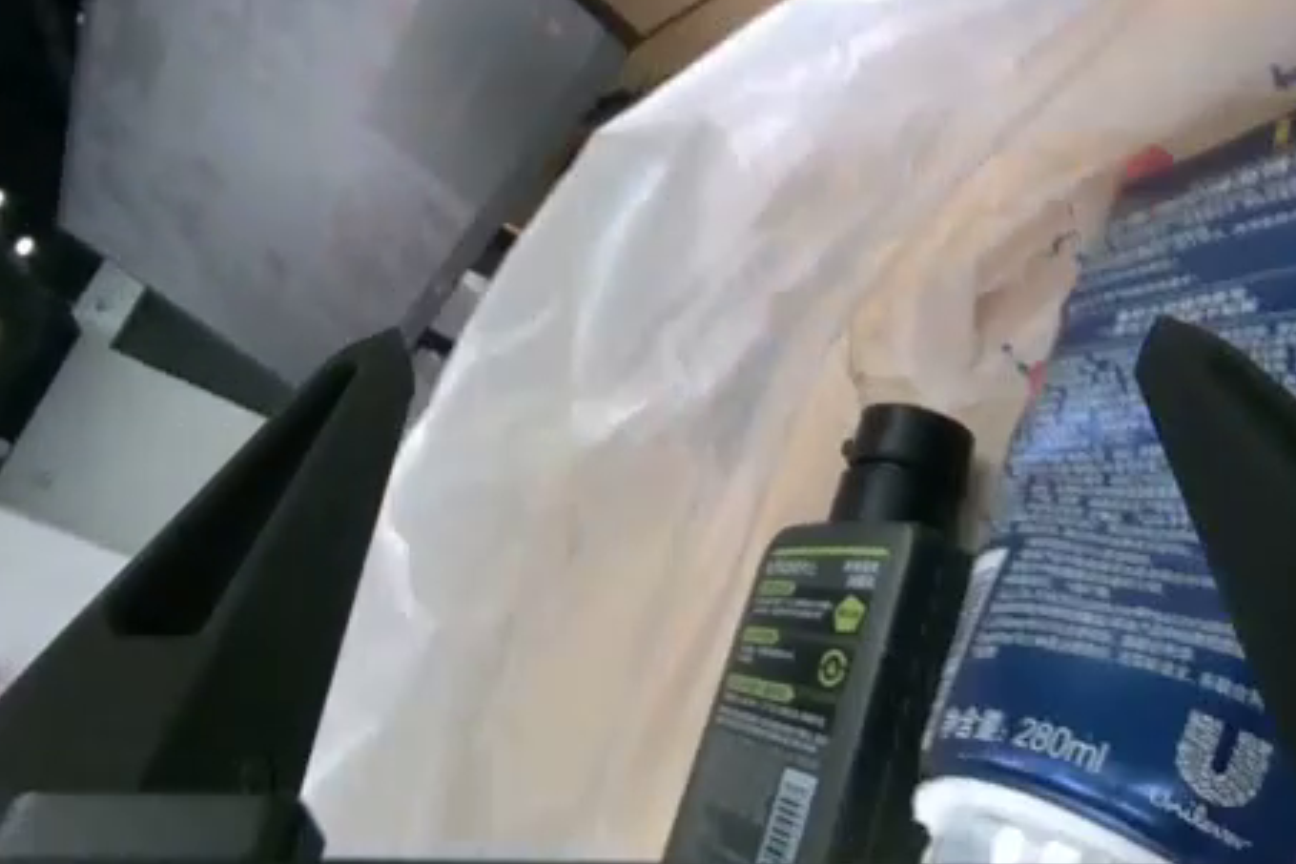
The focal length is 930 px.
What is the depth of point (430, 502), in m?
0.22
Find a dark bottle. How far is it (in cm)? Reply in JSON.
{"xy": [808, 753], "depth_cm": 19.6}
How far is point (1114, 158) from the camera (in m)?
0.23
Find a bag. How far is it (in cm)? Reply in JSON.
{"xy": [793, 261], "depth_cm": 26.0}
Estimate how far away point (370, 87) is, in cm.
52.3
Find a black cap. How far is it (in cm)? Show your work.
Location: (908, 450)
Opposite edges: (848, 458), (966, 478)
Size in the image = sqrt((966 - 848)^2 + (478 - 458)^2) = 120 px
Real size: about 3.0 cm
Distance = focal length * real size / size in the image = 930 * 3.0 / 120 = 23.2 cm
